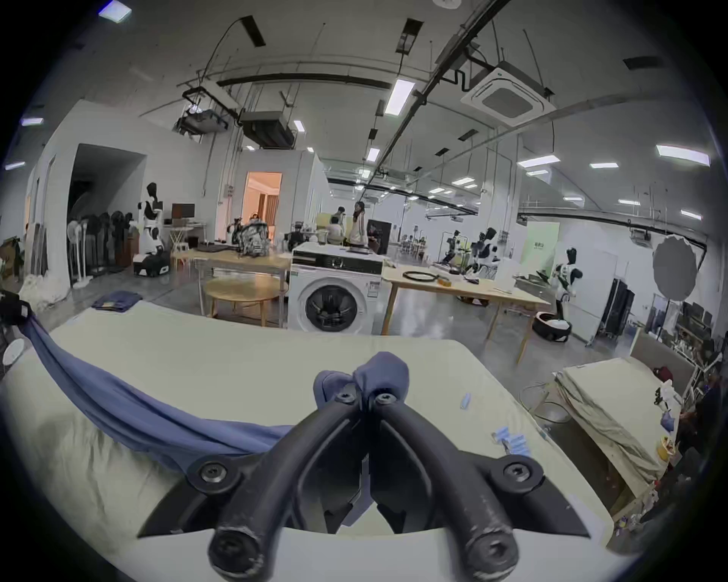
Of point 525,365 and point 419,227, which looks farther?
point 419,227

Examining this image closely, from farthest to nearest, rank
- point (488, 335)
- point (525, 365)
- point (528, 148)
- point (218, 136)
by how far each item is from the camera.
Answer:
1. point (528, 148)
2. point (218, 136)
3. point (488, 335)
4. point (525, 365)

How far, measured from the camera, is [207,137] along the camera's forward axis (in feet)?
12.855

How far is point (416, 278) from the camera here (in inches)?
60.45

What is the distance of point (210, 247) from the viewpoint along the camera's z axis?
58.33 inches

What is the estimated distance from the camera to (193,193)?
13.713ft

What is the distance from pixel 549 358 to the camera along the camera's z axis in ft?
6.976

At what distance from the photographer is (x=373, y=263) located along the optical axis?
135.6 cm

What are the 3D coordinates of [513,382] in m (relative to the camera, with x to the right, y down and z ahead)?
(1.459, 0.886, 1.653)

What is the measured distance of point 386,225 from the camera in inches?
296.95

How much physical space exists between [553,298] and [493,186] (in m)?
4.079

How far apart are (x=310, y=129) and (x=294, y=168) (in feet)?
9.085

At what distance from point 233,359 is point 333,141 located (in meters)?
8.625

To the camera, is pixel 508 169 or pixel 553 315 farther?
pixel 508 169

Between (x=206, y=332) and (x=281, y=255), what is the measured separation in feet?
3.171

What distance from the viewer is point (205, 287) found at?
1493 millimetres

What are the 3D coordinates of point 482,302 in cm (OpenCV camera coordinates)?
(234.3, 23.1, 385.2)

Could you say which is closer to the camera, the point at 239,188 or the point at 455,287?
the point at 455,287

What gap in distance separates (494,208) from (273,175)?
659.1 cm

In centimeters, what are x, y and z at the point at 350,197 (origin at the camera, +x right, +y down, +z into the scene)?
(-49.1, -356.5, 767.7)

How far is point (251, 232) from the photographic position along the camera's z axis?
4.677ft

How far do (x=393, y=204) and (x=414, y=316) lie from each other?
5.748 meters

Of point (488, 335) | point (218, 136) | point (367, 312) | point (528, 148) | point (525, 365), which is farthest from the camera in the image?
point (528, 148)
